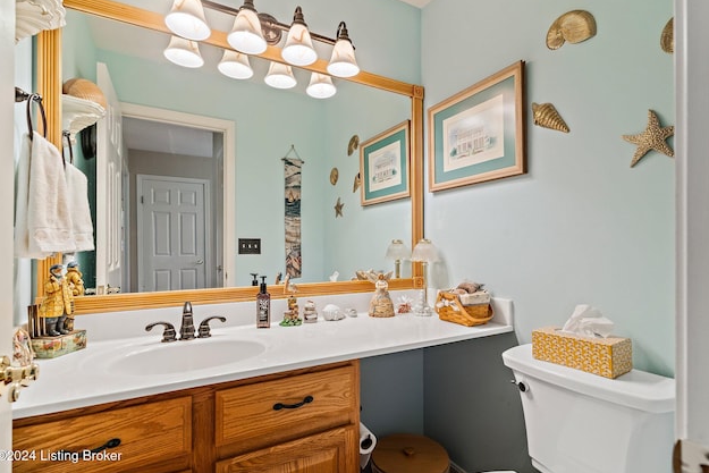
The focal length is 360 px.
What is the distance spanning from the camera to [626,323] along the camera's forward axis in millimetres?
1118

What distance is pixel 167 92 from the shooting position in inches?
57.6

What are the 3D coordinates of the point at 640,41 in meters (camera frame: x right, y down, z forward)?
(0.86, -0.59, 1.07)

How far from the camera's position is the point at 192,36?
143cm

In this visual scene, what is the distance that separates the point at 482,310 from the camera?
5.01 feet

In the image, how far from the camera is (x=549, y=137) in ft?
4.38

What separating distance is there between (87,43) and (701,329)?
1821mm

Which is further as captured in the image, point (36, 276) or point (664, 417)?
point (36, 276)

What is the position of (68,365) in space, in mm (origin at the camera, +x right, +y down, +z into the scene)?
(-805, 365, 1017)

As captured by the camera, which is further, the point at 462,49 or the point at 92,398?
the point at 462,49

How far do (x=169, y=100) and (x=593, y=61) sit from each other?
1582 millimetres

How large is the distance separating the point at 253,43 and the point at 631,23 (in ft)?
4.46

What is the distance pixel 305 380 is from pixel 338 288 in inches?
28.6

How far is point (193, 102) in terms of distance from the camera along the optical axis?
4.97 feet

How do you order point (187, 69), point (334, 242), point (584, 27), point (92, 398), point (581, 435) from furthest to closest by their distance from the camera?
point (334, 242)
point (187, 69)
point (584, 27)
point (581, 435)
point (92, 398)

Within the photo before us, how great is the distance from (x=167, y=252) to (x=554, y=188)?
1.50 m

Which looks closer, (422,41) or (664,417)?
(664,417)

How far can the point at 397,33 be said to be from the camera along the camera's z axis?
195 centimetres

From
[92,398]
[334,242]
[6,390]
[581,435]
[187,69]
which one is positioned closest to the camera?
[6,390]

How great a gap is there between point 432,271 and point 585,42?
1.16 meters

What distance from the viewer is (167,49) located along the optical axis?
1437mm

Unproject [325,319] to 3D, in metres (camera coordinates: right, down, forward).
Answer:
(-0.13, 0.38, 1.64)

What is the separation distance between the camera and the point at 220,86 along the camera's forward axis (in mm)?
1565
